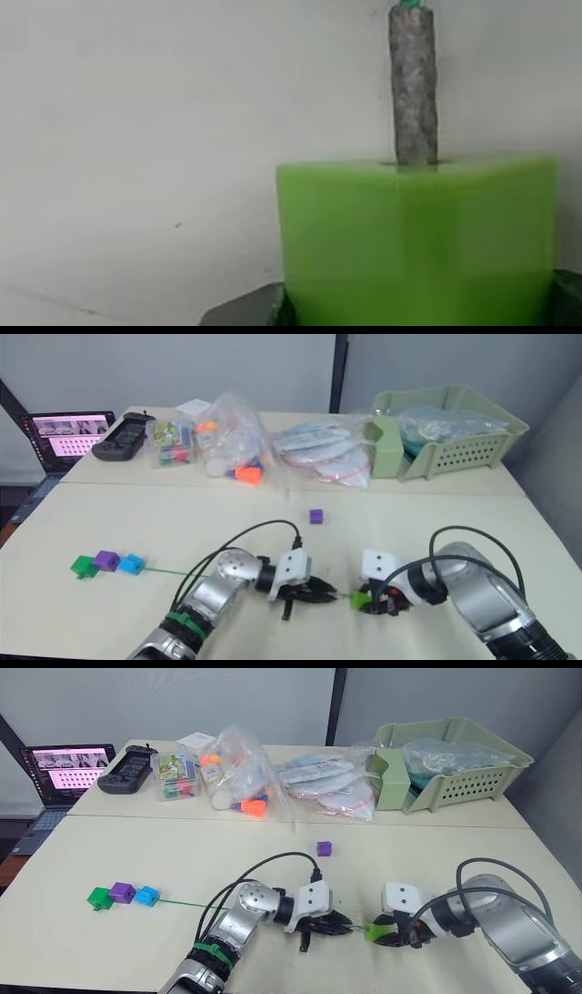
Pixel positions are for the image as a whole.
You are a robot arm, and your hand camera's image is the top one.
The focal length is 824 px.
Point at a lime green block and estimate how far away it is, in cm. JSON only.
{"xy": [420, 304], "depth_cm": 8.0}
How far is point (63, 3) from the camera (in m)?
0.103
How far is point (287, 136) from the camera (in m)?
0.100
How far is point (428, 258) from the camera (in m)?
0.079
